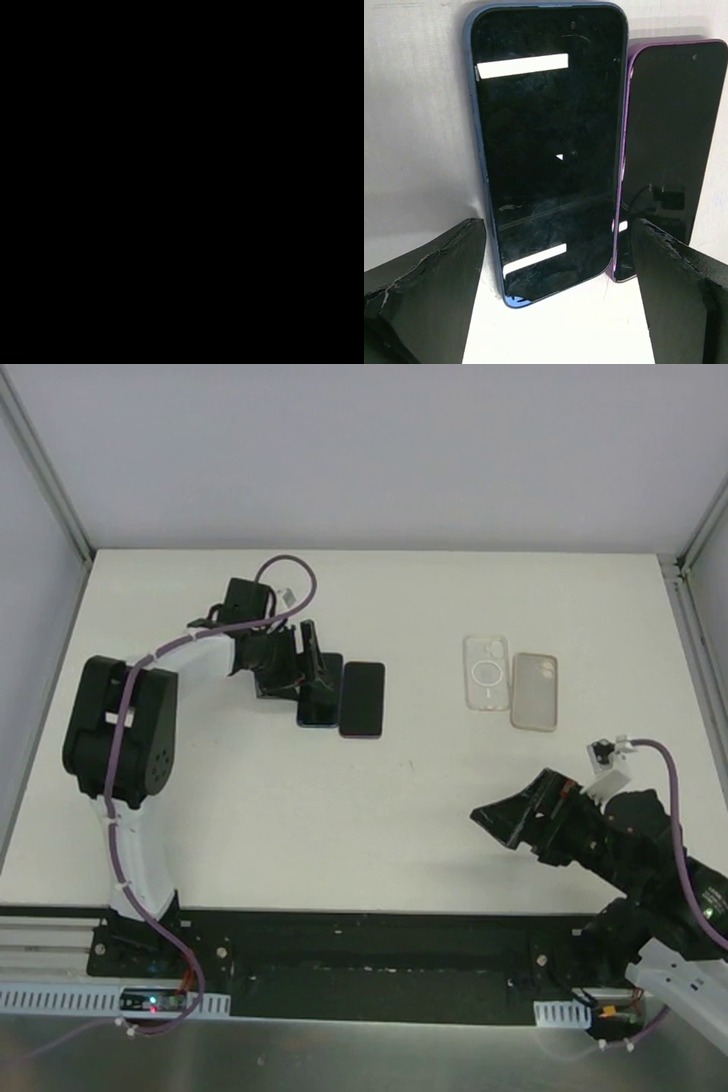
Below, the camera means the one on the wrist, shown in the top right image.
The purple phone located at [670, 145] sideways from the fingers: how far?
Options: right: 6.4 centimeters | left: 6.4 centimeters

right: 6.4 centimeters

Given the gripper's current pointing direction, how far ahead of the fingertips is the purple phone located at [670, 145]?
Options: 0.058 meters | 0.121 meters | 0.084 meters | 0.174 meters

0.058 meters

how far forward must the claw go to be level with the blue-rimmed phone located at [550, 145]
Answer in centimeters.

2.9 centimeters.

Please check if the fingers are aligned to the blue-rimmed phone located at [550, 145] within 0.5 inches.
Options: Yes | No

No

